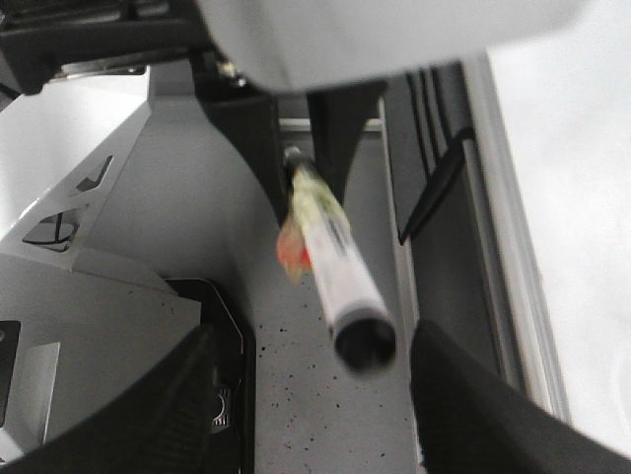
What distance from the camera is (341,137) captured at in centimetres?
16.7

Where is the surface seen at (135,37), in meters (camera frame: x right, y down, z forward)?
(-0.048, -0.050, 0.128)

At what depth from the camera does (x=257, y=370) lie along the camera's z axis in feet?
3.462

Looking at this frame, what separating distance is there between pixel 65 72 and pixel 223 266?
104.2 centimetres

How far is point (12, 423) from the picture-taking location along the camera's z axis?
34.3 cm

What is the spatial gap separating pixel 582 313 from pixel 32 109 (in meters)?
0.476

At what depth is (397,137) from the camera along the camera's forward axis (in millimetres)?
690

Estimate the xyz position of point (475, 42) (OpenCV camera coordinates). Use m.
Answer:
(0.022, -0.026, 0.069)

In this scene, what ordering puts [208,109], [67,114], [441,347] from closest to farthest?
[441,347], [208,109], [67,114]

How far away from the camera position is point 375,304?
10.6 centimetres

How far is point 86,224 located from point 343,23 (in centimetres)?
53.4

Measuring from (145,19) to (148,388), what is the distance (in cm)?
9.3

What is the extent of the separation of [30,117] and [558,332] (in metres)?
0.469

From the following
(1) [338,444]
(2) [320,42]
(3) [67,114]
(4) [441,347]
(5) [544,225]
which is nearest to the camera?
(2) [320,42]

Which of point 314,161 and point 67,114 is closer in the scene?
point 314,161

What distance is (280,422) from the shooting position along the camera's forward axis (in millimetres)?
1014

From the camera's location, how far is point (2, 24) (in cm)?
12.3

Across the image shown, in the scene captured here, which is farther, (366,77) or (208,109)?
(208,109)

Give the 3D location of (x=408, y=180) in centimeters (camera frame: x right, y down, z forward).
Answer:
(11.8, -6.1, 63.8)

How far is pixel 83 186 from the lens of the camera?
1.555 feet

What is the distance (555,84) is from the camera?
0.292m

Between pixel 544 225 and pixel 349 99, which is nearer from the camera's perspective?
pixel 349 99

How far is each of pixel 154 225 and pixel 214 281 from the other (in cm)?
22.1
